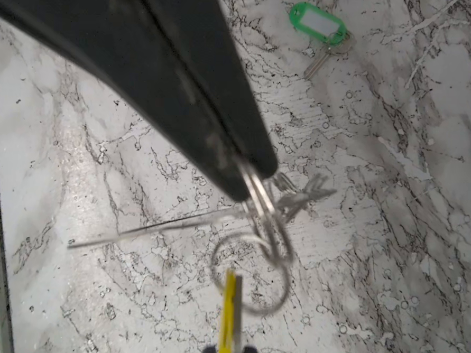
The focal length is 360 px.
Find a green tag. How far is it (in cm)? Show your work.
Pixel: (317, 23)
Edge pixels: (290, 9), (345, 37)
Size in pixels = √((345 - 290)² + (37 - 9)²) = 62 px
Physical size ≈ 5.0 cm
Distance = focal length × physical size / size in pixels = 360 × 5.0 / 62 = 29.0 cm
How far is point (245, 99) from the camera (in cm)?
5.5
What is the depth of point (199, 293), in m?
0.256
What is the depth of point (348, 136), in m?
0.277
